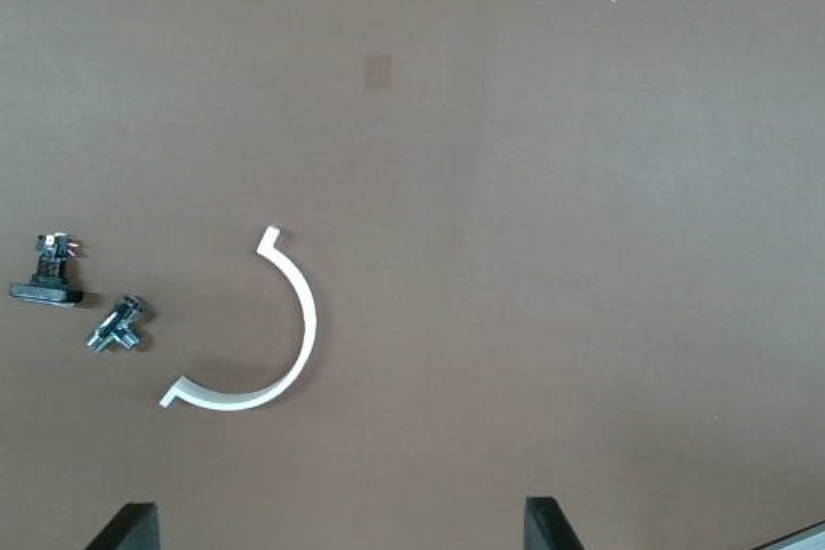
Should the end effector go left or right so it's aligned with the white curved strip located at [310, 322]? left
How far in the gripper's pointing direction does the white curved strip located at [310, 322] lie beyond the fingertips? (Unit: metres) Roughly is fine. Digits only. 0.41
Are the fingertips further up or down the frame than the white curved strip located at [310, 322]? down
